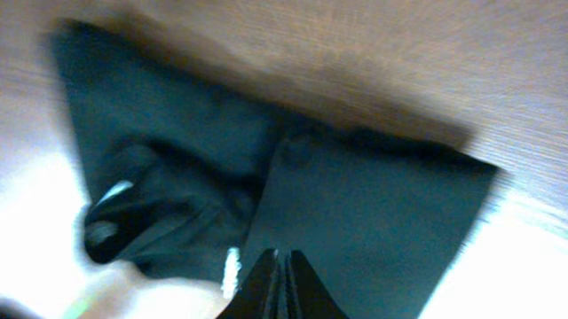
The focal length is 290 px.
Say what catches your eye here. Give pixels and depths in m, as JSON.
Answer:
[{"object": "leggings", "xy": [355, 204], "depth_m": 0.186}]

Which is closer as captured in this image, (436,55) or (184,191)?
(436,55)

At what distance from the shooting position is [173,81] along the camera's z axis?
0.677 ft

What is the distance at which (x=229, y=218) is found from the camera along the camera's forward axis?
219mm

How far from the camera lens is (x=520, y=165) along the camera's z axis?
0.192 m

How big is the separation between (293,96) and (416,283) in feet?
0.527

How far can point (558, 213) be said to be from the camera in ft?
0.637

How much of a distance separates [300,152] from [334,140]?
25 millimetres

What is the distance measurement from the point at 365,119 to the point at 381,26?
0.207 feet

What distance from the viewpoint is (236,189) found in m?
0.215

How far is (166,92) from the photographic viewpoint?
8.15 inches

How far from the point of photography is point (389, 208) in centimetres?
18.3

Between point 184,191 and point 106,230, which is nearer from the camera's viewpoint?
point 184,191

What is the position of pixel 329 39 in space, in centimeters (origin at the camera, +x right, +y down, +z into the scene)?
(3.4, -8.4, 20.3)

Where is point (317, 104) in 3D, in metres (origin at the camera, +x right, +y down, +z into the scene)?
(0.027, -0.041, 0.216)

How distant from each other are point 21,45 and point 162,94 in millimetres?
184

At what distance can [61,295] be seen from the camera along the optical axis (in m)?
0.356

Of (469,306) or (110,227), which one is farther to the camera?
(110,227)
